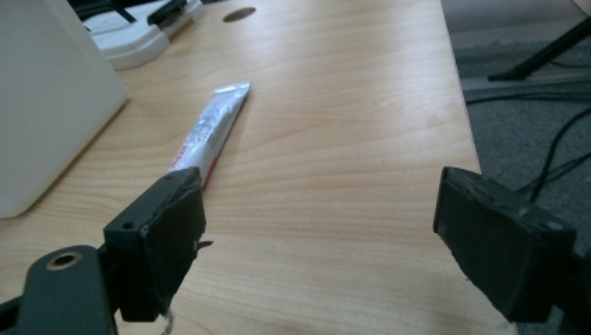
Give me the depth of pixel 583,108.
Estimated at 91.9 centimetres.
hey which is further back, pixel 339,164 or pixel 117,184
That's pixel 117,184.
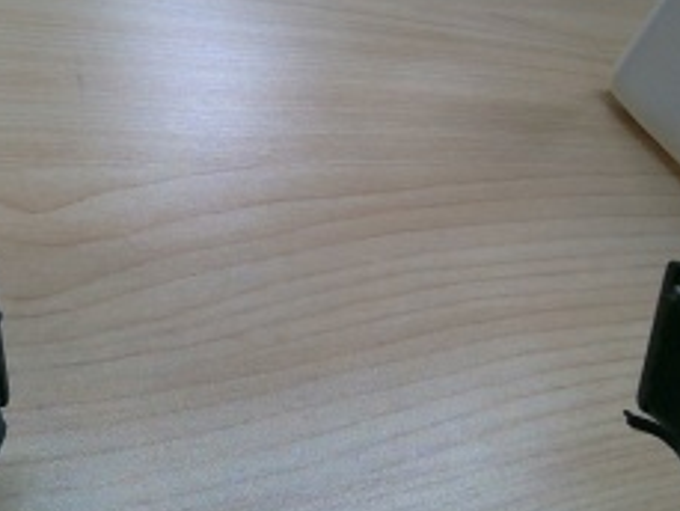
Give me the depth of pixel 244,399.
Estimated at 12.1 centimetres.
hey which is further back, pixel 19,251 or pixel 458,346
That's pixel 458,346.
